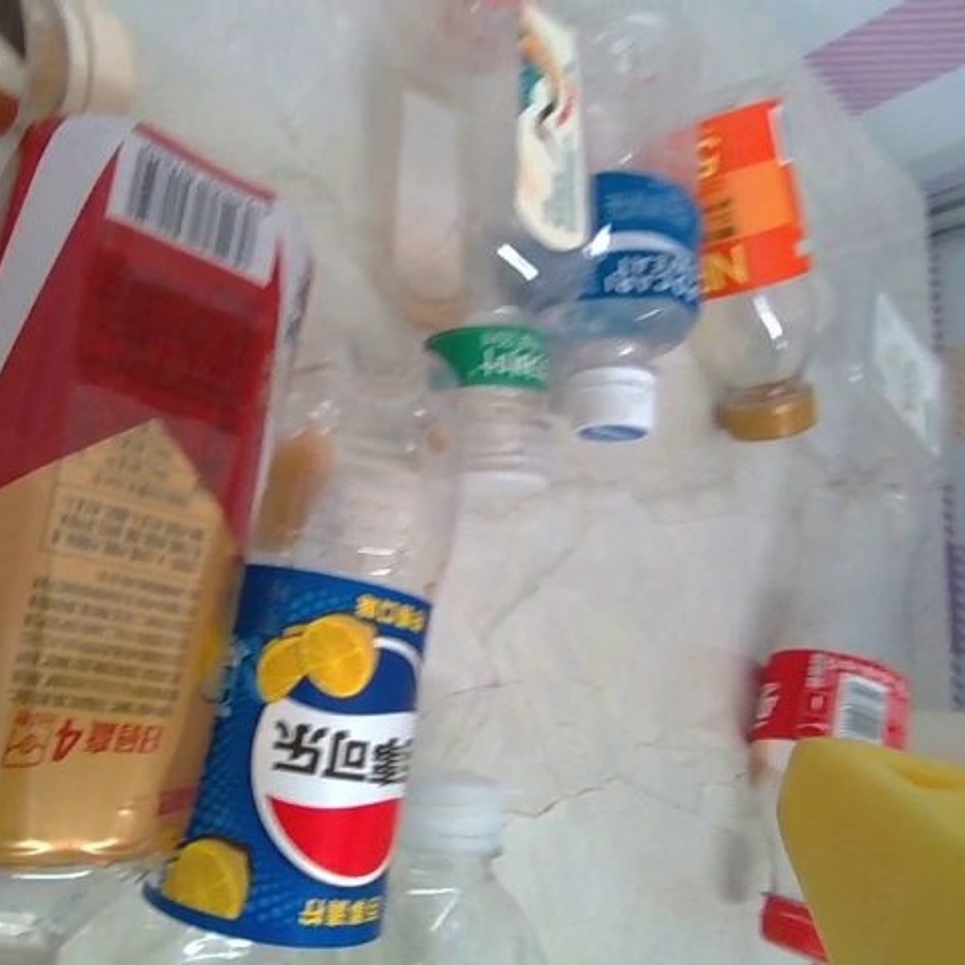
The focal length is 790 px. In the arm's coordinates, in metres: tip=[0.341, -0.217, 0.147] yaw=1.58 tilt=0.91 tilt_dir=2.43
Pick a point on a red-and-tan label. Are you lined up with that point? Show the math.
Red-and-tan label: at (754, 226)
Going straight down, the gripper lands at: (154, 731)
Offset right in the picture ≈ 0.264 m
Offset up in the picture ≈ 0.189 m
Picture right, in the arm's axes = (cos(yaw), sin(yaw)) = (cos(1.58), sin(1.58)) = (-0.009, 1.000)
Picture up, in the arm's axes = (-sin(yaw), cos(yaw)) = (-1.000, -0.009)
Move = offset right * picture right + offset up * picture up = 0.264 * (-0.009, 1.000) + 0.189 * (-1.000, -0.009) = (-0.191, 0.262) m
Goal = tip + move = (0.341, -0.217) + (-0.191, 0.262) = (0.150, 0.045) m
Length of the move = sqrt((-0.191)^2 + 0.262^2) = 0.324 m
Lined up (within 0.02 m)? 0.324 >= 0.02, so no
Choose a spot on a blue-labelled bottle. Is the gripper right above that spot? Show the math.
Blue-labelled bottle: at (276, 873)
Going straight down, the gripper lands at: (154, 731)
Offset right in the picture ≈ 0.032 m
Offset up in the picture ≈ -0.031 m
Picture right, in the arm's axes = (cos(yaw), sin(yaw)) = (cos(1.58), sin(1.58)) = (-0.009, 1.000)
Picture up, in the arm's axes = (-sin(yaw), cos(yaw)) = (-1.000, -0.009)
Move = offset right * picture right + offset up * picture up = 0.032 * (-0.009, 1.000) + (-0.031) * (-1.000, -0.009) = (0.031, 0.032) m
Goal = tip + move = (0.341, -0.217) + (0.031, 0.032) = (0.372, -0.185) m
Length of the move = sqrt(0.031^2 + 0.032^2) = 0.045 m
Lined up (within 0.02 m)? 0.045 >= 0.02, so no
